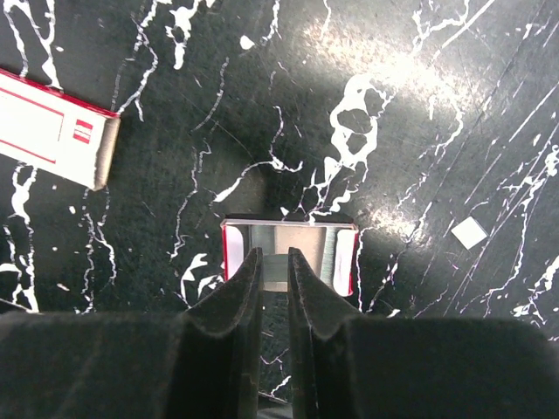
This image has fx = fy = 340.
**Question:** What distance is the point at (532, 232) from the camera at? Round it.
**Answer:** Approximately 17 centimetres.

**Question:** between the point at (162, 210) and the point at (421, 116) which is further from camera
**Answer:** The point at (162, 210) is the more distant one.

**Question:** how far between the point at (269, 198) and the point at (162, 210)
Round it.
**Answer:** 6 centimetres

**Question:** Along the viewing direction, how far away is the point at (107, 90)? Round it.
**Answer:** It's roughly 17 centimetres from the lens.

